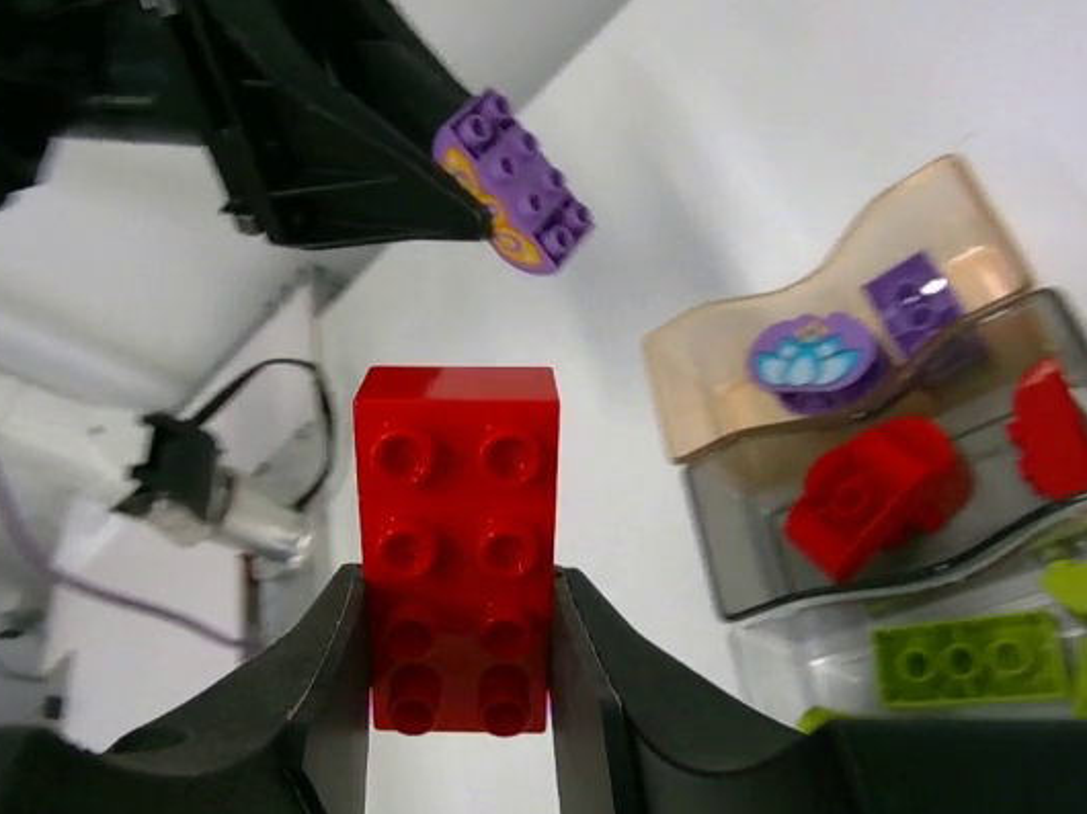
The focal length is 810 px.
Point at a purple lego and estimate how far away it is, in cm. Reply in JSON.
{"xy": [485, 144], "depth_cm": 27.7}
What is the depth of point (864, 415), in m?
0.35
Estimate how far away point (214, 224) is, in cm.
87.9
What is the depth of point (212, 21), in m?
0.25
